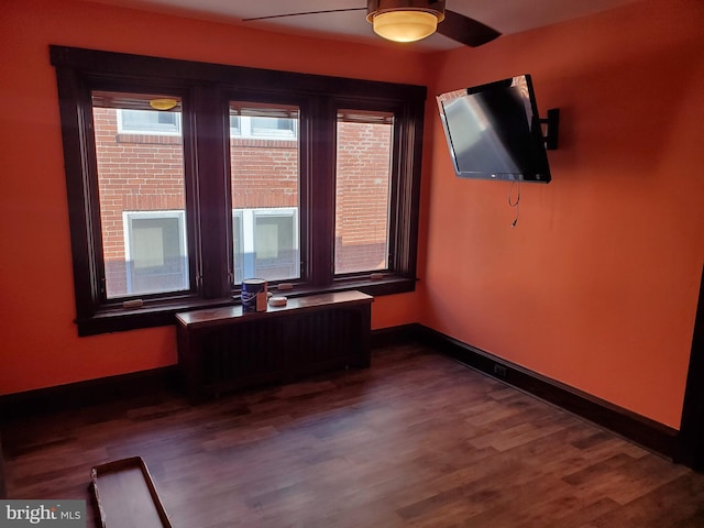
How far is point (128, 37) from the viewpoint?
300 centimetres

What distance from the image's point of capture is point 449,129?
11.2 ft

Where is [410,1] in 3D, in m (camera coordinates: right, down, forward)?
(0.22, -0.98, 1.86)

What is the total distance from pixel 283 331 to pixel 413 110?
6.85 feet

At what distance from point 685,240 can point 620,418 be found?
1100mm

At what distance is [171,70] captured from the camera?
3.13m

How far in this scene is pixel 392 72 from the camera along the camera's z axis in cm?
395

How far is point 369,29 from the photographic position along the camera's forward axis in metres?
3.32

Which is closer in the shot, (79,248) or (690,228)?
(690,228)

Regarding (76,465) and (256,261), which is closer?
(76,465)

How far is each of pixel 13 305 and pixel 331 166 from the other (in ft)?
7.51

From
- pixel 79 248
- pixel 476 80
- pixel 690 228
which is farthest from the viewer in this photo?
pixel 476 80

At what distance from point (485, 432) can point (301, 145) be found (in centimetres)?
238

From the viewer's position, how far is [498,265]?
12.1 ft

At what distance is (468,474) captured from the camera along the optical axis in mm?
2561

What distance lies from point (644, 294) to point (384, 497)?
1.79m

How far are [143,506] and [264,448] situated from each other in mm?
678

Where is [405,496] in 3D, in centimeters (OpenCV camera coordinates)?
(26, 111, 238)

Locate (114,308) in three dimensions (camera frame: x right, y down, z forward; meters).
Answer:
(-1.56, 0.29, 3.28)

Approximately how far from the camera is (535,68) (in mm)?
3254

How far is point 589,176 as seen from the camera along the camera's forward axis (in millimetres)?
2994

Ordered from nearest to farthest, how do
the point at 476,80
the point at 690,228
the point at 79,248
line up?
the point at 690,228 → the point at 79,248 → the point at 476,80

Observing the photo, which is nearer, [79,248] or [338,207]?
[79,248]
